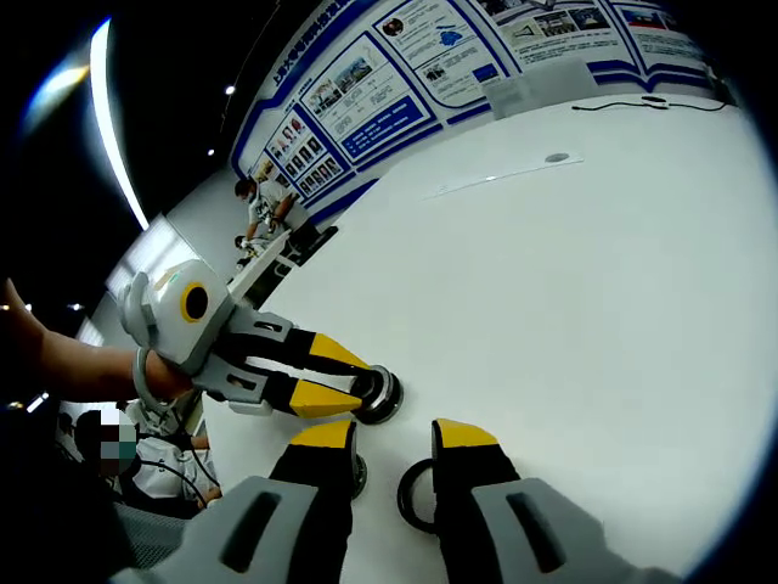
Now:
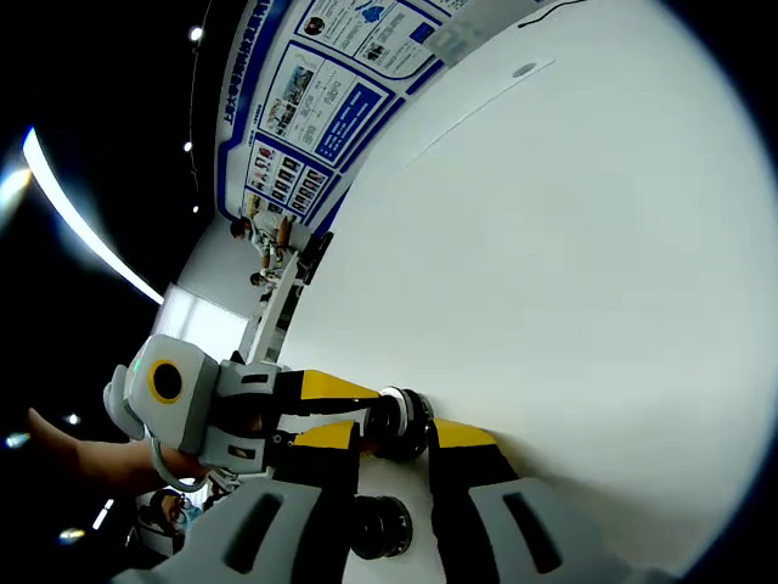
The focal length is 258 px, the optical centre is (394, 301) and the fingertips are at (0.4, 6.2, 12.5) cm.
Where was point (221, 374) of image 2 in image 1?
[235, 312]
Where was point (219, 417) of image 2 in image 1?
[223, 349]
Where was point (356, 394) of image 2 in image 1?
[353, 362]
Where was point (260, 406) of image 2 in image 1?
[266, 350]
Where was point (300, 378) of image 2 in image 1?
[312, 338]
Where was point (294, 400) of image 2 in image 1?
[302, 353]
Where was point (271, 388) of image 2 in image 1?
[283, 338]
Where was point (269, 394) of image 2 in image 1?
[279, 342]
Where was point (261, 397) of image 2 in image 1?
[271, 342]
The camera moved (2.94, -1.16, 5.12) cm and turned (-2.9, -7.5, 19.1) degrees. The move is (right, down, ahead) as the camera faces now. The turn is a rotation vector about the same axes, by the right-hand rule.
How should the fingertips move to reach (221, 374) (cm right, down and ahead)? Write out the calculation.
In image 1: (235, 312)
Lens distortion: too large to triangulate
Depth by eye ≈ 14.9 cm
Right of the camera ≈ -12.3 cm
Down from the camera ≈ 5.2 cm
From the fingertips = (right, down, depth) − fingertips = (-12.3, 5.2, 14.9) − (0.4, 6.2, 12.5) = (-12.7, -1.0, 2.4) cm
Between the fingers? no
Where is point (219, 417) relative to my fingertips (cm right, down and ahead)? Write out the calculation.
In image 1: (223, 349)
Lens distortion: too large to triangulate
Depth by eye ≈ 13.3 cm
Right of the camera ≈ -11.9 cm
Down from the camera ≈ 8.0 cm
From the fingertips = (right, down, depth) − fingertips = (-11.9, 8.0, 13.3) − (0.4, 6.2, 12.5) = (-12.3, 1.8, 0.8) cm
Between the fingers? no
